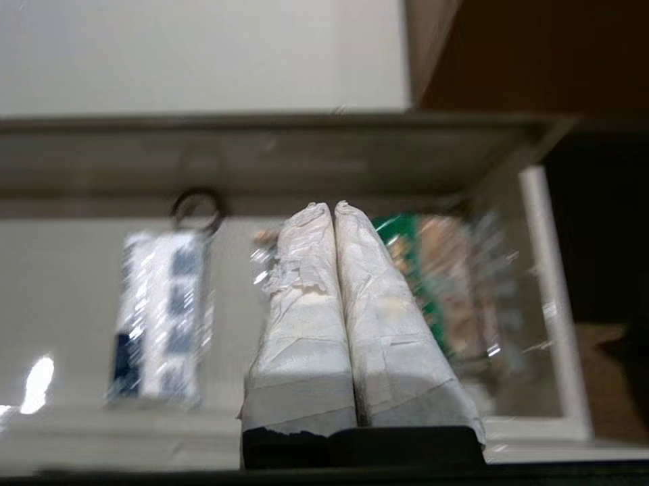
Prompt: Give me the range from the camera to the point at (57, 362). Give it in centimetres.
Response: 48.3 centimeters, roughly.

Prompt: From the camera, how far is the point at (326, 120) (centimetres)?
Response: 38.2 centimeters from the camera.

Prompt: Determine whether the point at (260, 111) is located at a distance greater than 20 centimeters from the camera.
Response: yes

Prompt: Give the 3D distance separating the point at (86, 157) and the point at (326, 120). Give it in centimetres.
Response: Approximately 25.8 centimeters.

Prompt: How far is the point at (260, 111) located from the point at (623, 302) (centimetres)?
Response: I'd say 93.3 centimeters.

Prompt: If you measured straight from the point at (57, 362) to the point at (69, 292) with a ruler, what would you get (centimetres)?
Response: Straight line: 8.2 centimeters.

